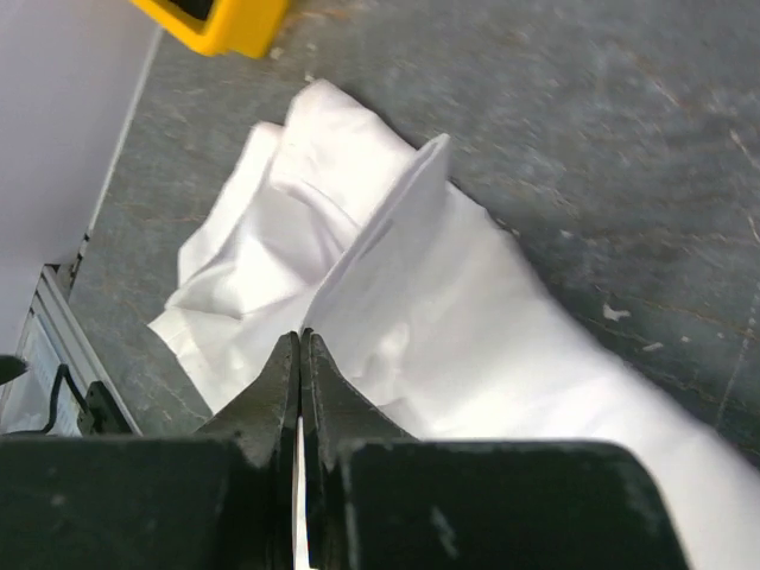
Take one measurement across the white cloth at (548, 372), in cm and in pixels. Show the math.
Physical span ≈ 38.5 cm
Edges: (208, 219), (740, 458)
Span in pixels = √((740 - 208)² + (458 - 219)²) = 583 px
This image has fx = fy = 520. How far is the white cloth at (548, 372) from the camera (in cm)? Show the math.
Depth = focal length × physical span / span in pixels = 520 × 38.5 / 583 = 34.3 cm
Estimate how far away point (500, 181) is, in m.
0.291
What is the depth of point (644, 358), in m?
0.243
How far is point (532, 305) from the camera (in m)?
0.262
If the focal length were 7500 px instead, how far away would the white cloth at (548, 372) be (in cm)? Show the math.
Depth = focal length × physical span / span in pixels = 7500 × 38.5 / 583 = 495.3 cm
